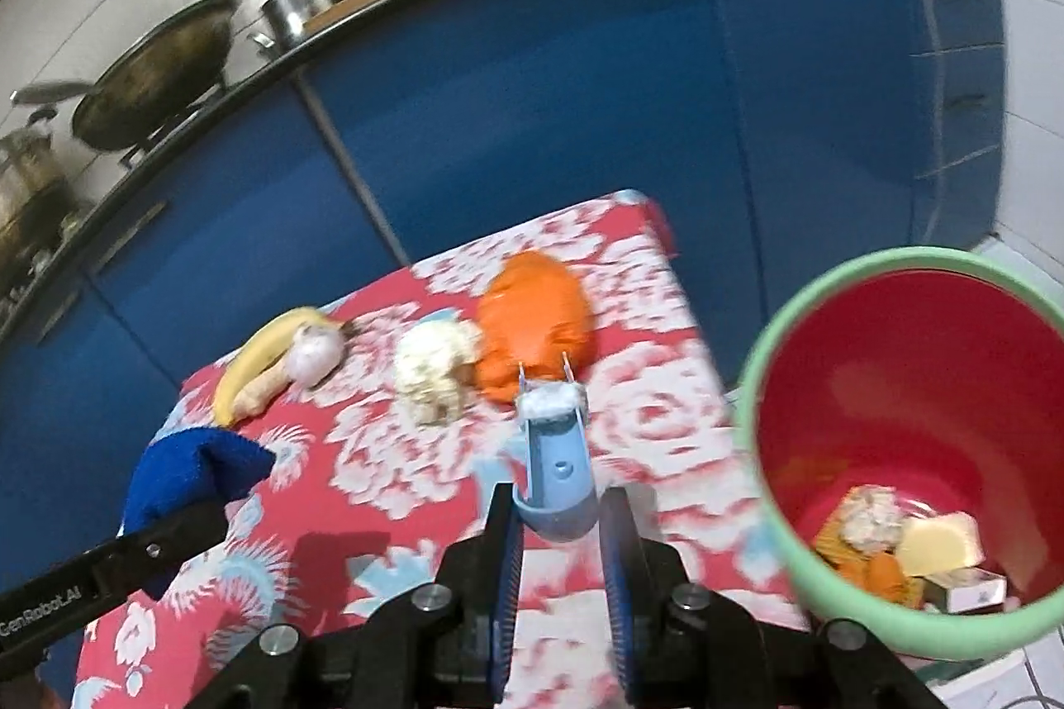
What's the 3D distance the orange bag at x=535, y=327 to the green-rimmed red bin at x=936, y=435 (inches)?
13.3

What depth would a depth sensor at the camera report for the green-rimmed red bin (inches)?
13.1

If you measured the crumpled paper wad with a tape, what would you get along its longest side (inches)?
2.5

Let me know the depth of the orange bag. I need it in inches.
10.6

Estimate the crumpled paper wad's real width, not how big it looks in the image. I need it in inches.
1.8

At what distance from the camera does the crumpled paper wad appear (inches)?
11.1

